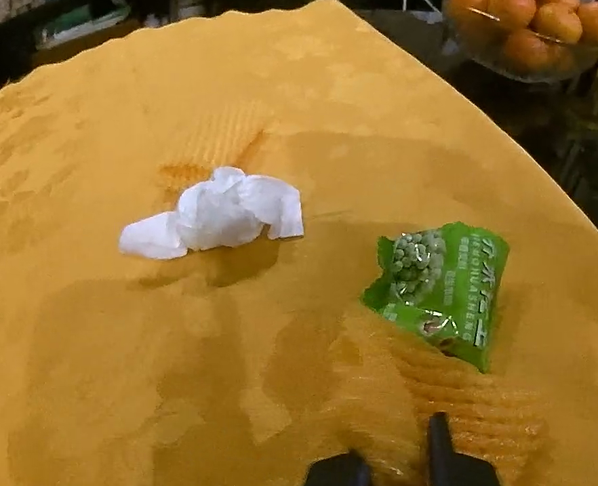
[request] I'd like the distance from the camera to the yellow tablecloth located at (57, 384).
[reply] 5.5 in
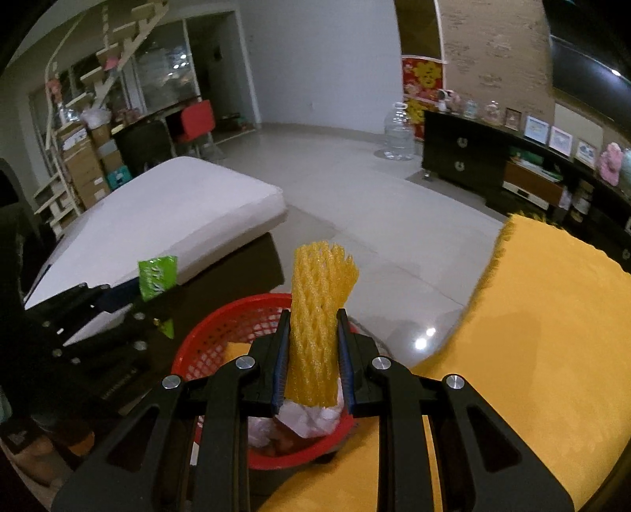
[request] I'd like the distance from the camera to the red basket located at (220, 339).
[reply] 11.4 in
